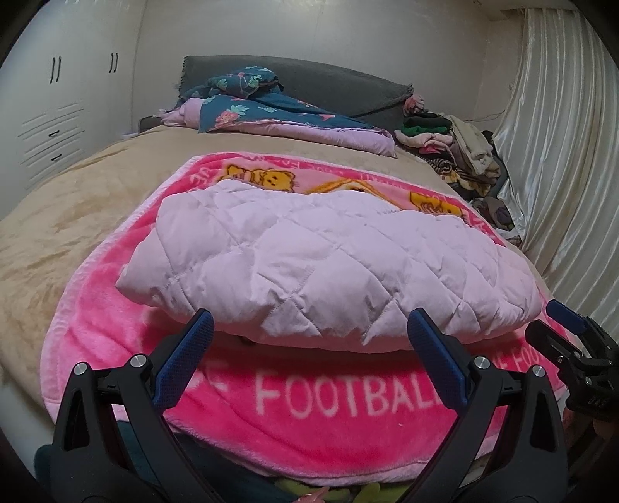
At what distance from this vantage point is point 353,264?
0.22 metres

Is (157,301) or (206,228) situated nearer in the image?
(157,301)

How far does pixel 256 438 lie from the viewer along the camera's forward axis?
149 mm

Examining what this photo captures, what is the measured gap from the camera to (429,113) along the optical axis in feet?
5.47

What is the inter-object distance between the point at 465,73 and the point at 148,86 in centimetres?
346.7

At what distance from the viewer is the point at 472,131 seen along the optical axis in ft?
5.00

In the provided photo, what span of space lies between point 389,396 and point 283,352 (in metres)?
0.13

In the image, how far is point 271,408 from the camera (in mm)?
188

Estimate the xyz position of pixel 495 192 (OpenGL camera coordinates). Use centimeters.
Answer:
(160.7, 46.3, -155.7)

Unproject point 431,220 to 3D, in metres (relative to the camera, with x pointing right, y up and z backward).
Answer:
(0.199, 0.042, -0.351)

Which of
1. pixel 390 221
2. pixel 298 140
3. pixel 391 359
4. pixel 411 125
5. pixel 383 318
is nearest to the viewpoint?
pixel 383 318

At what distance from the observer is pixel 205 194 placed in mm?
279

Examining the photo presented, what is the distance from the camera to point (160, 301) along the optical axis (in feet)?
0.55

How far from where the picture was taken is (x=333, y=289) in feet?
0.65

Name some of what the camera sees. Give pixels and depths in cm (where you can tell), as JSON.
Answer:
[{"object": "pale pink quilted garment", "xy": [320, 266], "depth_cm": 21.1}, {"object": "beige bedspread", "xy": [77, 216]}, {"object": "bright pink blanket", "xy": [332, 406], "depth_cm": 20.0}, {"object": "pale curtain", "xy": [560, 154]}]

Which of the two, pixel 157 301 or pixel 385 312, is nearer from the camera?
pixel 157 301

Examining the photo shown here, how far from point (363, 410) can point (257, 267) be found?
18.2 centimetres

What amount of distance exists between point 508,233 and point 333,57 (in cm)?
211.8
